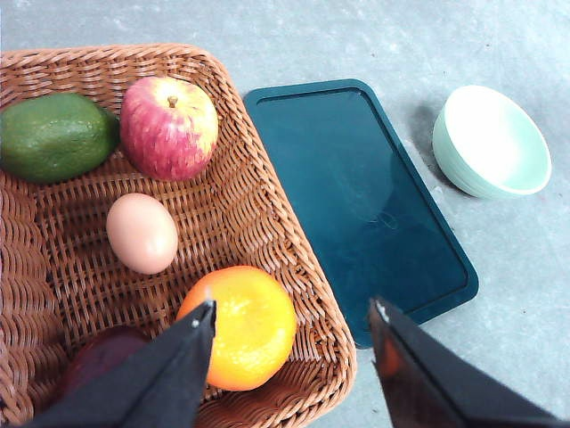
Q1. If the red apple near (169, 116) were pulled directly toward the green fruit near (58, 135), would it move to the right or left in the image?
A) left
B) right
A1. A) left

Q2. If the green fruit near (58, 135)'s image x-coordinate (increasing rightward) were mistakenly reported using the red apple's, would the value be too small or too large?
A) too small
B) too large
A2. B) too large

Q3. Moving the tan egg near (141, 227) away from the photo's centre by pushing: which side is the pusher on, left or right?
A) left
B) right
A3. B) right

